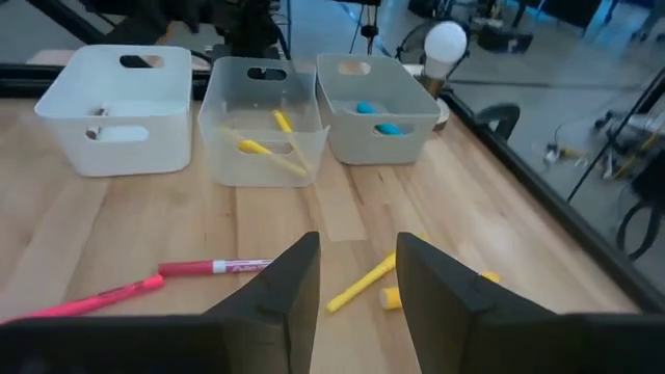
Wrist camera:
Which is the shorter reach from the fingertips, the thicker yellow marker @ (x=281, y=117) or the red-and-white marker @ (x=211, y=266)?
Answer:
The red-and-white marker.
